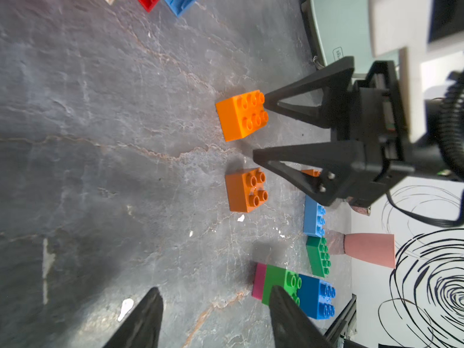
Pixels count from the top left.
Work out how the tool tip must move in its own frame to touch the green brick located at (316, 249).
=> 16.2 cm right, then 14.5 cm down, then 17.3 cm forward
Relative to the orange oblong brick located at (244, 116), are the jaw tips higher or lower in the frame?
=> lower
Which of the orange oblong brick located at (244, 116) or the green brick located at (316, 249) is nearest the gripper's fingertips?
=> the orange oblong brick
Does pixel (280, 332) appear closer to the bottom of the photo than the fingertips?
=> yes
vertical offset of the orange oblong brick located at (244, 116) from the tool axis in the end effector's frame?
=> 5.7 cm up
